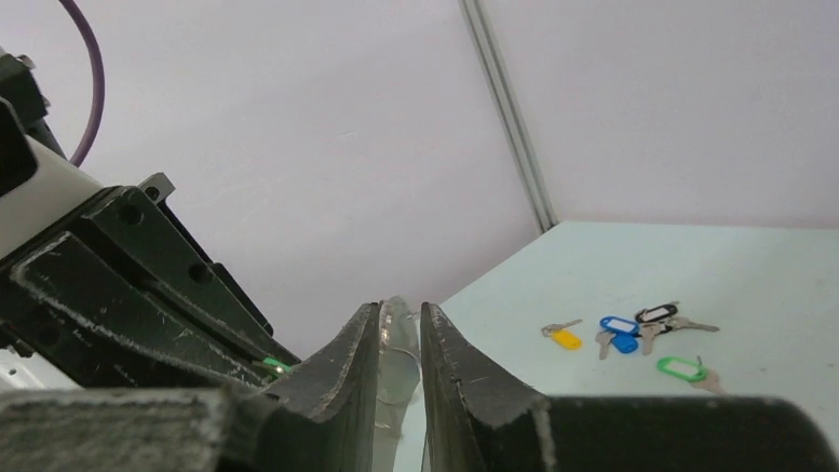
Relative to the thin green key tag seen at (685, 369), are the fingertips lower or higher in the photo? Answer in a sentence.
The fingertips are higher in the photo.
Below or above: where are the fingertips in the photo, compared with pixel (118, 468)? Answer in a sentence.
The fingertips appear above pixel (118, 468) in the photo.
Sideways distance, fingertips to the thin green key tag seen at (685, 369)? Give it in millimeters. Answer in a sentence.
To line the gripper up with the thin green key tag seen at (685, 369), it needs to move 279 mm right.
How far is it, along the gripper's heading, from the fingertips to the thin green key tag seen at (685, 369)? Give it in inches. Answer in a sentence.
In the gripper's forward direction, the gap from the tips to the thin green key tag seen at (685, 369) measures 4.8 in.
